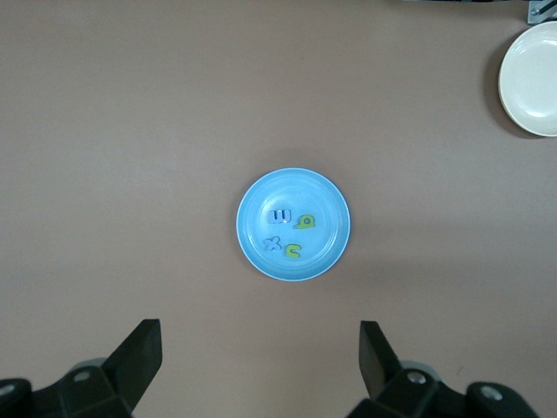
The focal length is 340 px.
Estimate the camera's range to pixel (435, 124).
62cm.

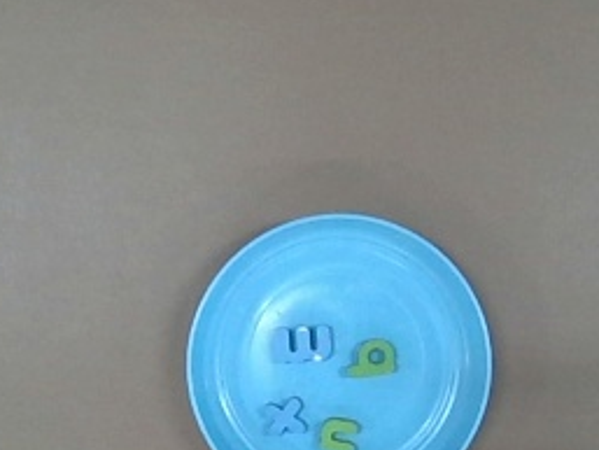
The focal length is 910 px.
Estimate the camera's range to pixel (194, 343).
59cm.

